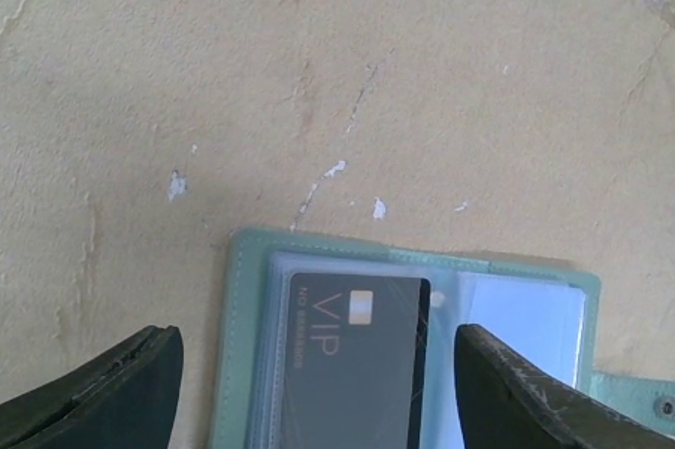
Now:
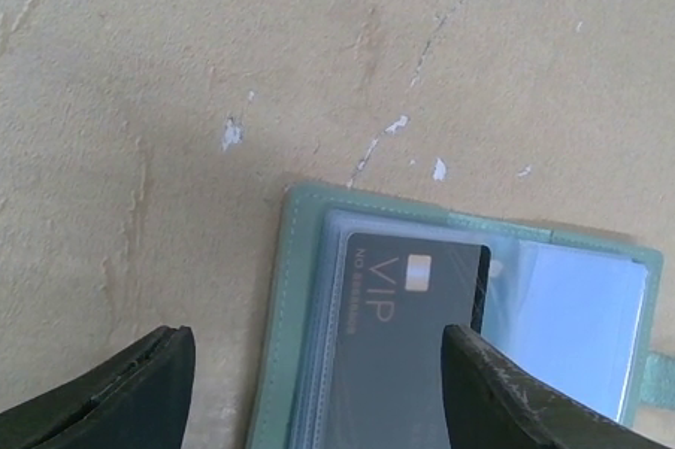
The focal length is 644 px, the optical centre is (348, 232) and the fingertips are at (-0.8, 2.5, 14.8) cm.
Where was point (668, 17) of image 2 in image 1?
[590, 56]
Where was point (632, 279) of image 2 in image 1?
[570, 303]
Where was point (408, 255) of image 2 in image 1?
[350, 291]
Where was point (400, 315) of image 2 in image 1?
[345, 348]
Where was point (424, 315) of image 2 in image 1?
[369, 347]
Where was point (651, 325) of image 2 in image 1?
[594, 346]
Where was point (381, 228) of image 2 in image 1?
[323, 267]
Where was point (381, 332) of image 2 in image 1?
[327, 365]
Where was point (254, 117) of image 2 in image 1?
[198, 168]
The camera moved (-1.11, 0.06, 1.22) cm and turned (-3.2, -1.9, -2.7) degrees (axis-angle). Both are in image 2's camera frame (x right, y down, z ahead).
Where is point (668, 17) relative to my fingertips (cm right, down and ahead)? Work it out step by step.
Match in image 1: (590, 56)
Lens distortion: small
Without the rotation = (590, 56) rotated by (3.2, 1.9, 2.7) degrees = (628, 27)
Disparity in x = 628 - 668 = -40 px
Pixels from centre = 628 - 348 = 280 px
Depth = (focal length * move right - pixels from centre * move ahead) / disparity = (644 * (-1.11) - 280 * 1.22) / (-40) = (-714.84 - 341.6) / (-40) = -1056.44 / (-40) = 26.4 cm
Right of the camera ~ 13.2 cm
Down from the camera ~ -9.0 cm
From the fingertips = (right, down, depth) - fingertips = (13.2, -9.0, 26.4) - (-0.8, 2.5, 14.8) = (14.0, -11.5, 11.6) cm
Between the fingers? no
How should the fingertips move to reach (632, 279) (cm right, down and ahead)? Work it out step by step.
Match in image 1: (570, 303)
Lens distortion: small
Without the rotation = (570, 303) rotated by (3.2, 1.9, 2.7) degrees = (590, 278)
Disparity in x = 590 - 632 = -42 px
Pixels from centre = 590 - 348 = 242 px
Depth = (focal length * move right - pixels from centre * move ahead) / disparity = (644 * (-1.11) - 242 * 1.22) / (-42) = (-714.84 - 295.24) / (-42) = -1010.08 / (-42) = 24.0 cm
Right of the camera = (x - centre x) * depth / focal length = (632 - 348) * 24.0 / 644 = 10.6 cm
Down from the camera = (y - centre y) * depth / focal length = (279 - 232) * 24.0 / 644 = 1.8 cm
From the fingertips = (right, down, depth) - fingertips = (10.6, 1.8, 24.0) - (-0.8, 2.5, 14.8) = (11.4, -0.7, 9.2) cm
Between the fingers? no
